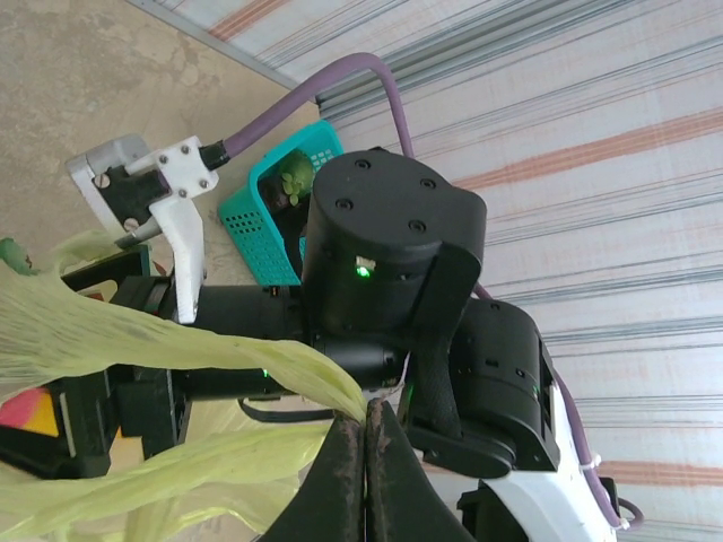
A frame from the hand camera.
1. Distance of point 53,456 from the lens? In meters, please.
0.171 m
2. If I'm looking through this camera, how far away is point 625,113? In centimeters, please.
70.3 cm
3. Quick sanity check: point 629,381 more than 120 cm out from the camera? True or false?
false
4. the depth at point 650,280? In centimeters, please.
69.2 cm
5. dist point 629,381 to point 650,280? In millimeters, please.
166 mm
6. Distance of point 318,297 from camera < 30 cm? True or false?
true
